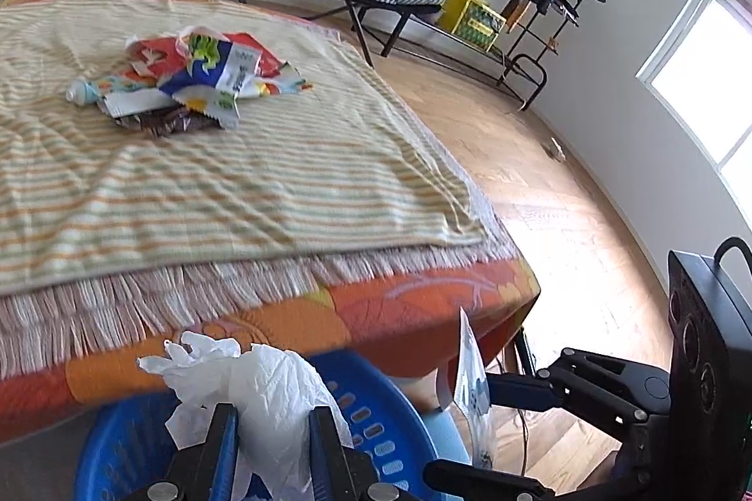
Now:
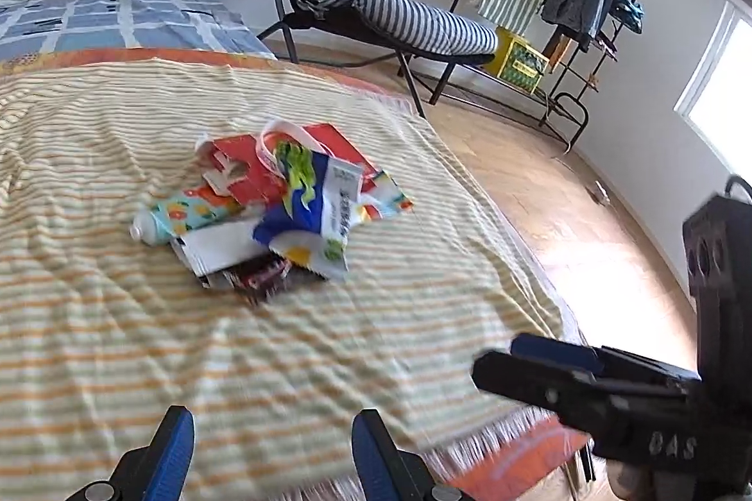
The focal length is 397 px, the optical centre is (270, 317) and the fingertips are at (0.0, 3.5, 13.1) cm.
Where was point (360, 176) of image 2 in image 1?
[259, 57]
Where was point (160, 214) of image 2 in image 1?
[90, 85]
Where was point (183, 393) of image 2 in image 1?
[90, 188]
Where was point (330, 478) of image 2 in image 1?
[211, 260]
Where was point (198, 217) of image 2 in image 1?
[121, 86]
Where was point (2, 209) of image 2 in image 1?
out of view
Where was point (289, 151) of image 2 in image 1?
[199, 40]
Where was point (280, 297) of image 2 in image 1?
[180, 136]
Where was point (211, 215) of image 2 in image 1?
[132, 86]
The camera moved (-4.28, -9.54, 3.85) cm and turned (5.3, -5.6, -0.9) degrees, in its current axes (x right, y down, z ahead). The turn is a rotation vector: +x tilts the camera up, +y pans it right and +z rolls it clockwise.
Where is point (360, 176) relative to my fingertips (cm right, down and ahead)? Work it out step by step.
Match in image 1: (259, 57)
Lens distortion: too large to triangulate
Depth ≈ 26.9 cm
Right of the camera ≈ 6.5 cm
Down from the camera ≈ -10.2 cm
Offset = (right, down, depth) − fingertips = (6.5, -10.2, 26.9) − (0.0, 3.5, 13.1) = (6.5, -13.7, 13.8) cm
Between the fingers? no
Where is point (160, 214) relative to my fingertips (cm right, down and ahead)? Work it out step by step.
Match in image 1: (90, 85)
Lens distortion: too large to triangulate
Depth ≈ 24.3 cm
Right of the camera ≈ -7.1 cm
Down from the camera ≈ -6.6 cm
Offset = (right, down, depth) − fingertips = (-7.1, -6.6, 24.3) − (0.0, 3.5, 13.1) = (-7.1, -10.1, 11.2) cm
Between the fingers? no
